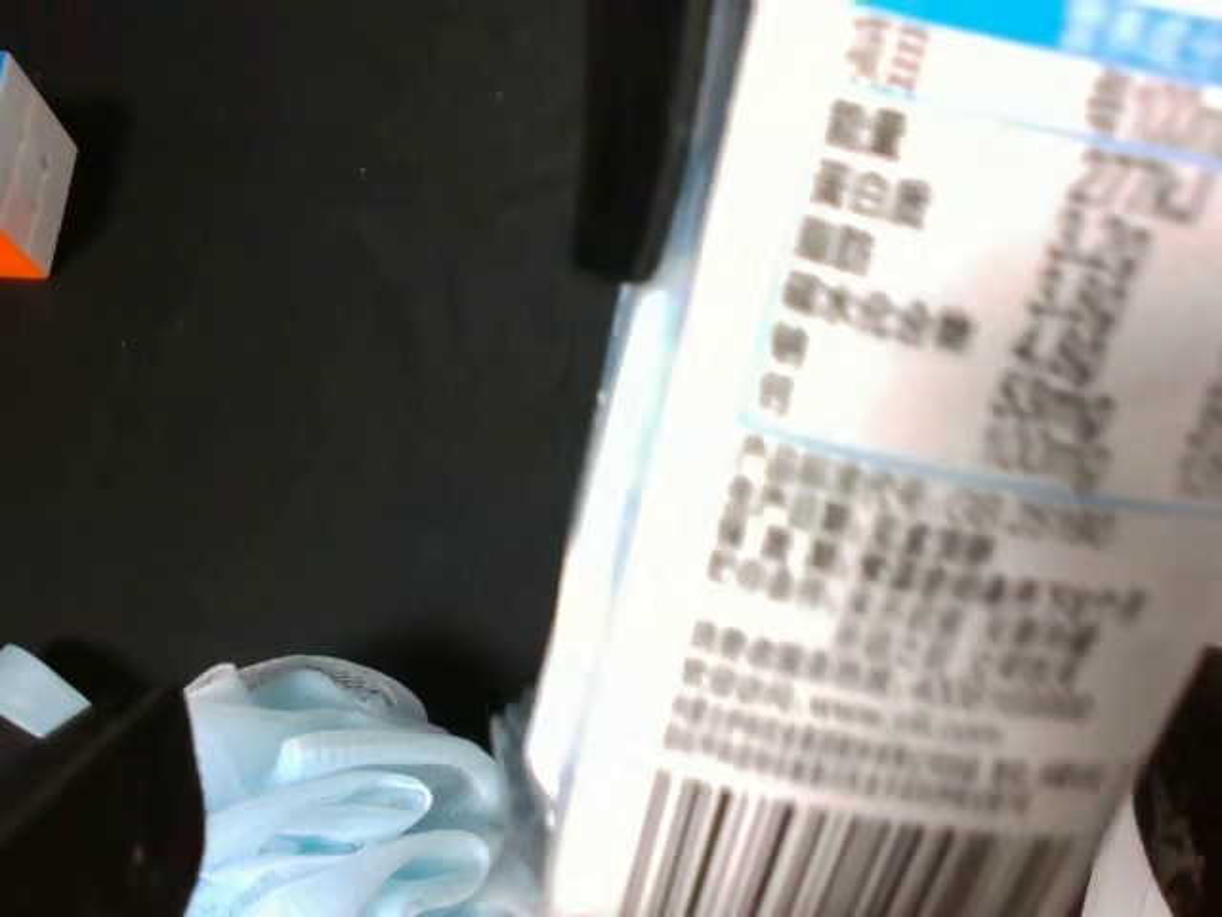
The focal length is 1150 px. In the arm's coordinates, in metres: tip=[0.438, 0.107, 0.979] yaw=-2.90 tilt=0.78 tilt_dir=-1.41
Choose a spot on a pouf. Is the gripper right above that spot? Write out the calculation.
Pouf: pixel (344, 801)
Going straight down, the gripper lands at: (653, 747)
Offset right in the image ≈ -0.056 m
Offset up in the image ≈ 0.009 m, ignoring height (the point only appears below the landing spot because of the viewpoint)
Image right, in the arm's axes = (cos(yaw), sin(yaw)) = (cos(-2.90), sin(-2.90)) = (-0.971, -0.239)
Image up, in the arm's axes = (-sin(yaw), cos(yaw)) = (0.239, -0.971)
Move = offset right * image right + offset up * image up = -0.056 * (-0.971, -0.239) + 0.009 * (0.239, -0.971) = (0.057, 0.005) m
New position = tip + move = (0.438, 0.107) + (0.057, 0.005) = (0.495, 0.112) m
Distance to move = sqrt(0.057^2 + 0.005^2) = 0.057 m
Lined up (within 0.02 m)? 0.057 >= 0.02, so no
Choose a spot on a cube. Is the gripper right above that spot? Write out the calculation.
Cube: pixel (29, 193)
Going straight down, the gripper lands at: (653, 747)
Offset right in the image ≈ -0.187 m
Offset up in the image ≈ 0.216 m
Image right, in the arm's axes = (cos(yaw), sin(yaw)) = (cos(-2.90), sin(-2.90)) = (-0.971, -0.239)
Image up, in the arm's axes = (-sin(yaw), cos(yaw)) = (0.239, -0.971)
Move = offset right * image right + offset up * image up = -0.187 * (-0.971, -0.239) + 0.216 * (0.239, -0.971) = (0.233, -0.165) m
New position = tip + move = (0.438, 0.107) + (0.233, -0.165) = (0.671, -0.058) m
Distance to move = sqrt(0.233^2 + (-0.165)^2) = 0.286 m
Lined up (within 0.02 m)? 0.286 >= 0.02, so no
